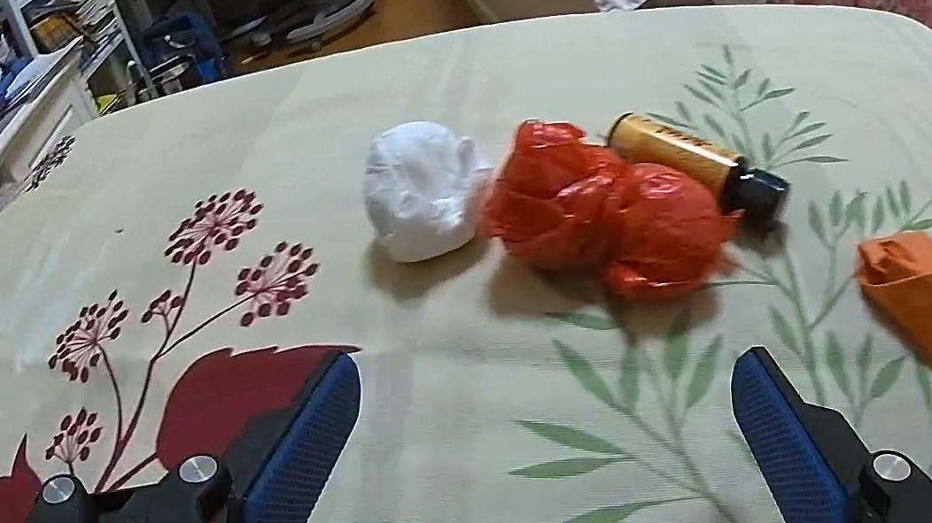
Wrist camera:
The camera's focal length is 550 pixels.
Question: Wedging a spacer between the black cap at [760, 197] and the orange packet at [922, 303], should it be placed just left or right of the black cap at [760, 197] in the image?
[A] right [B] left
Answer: A

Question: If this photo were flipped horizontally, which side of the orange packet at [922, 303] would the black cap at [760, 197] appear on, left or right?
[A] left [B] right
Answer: B

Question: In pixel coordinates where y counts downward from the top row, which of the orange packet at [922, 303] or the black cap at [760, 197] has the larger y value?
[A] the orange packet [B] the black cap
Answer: A

